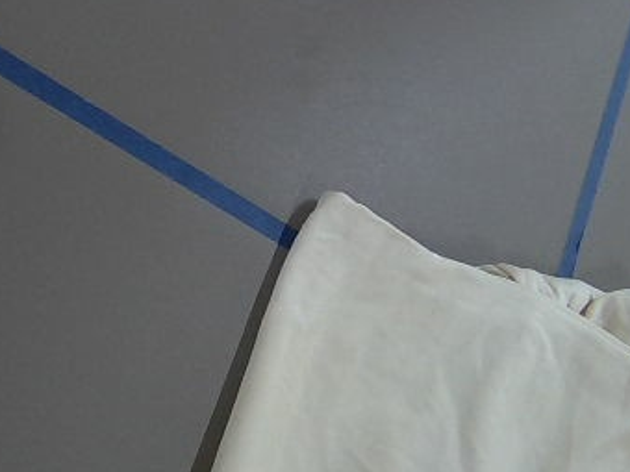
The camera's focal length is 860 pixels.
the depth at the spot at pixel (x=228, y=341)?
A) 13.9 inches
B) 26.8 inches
A
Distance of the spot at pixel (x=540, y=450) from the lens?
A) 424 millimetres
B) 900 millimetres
A
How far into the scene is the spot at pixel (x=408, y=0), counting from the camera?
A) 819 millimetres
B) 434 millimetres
B
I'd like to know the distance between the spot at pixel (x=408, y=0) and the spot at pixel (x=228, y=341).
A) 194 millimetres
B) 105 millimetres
A
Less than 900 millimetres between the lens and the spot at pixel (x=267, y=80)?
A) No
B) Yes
B
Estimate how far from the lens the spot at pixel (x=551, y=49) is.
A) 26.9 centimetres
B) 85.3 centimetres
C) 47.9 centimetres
C
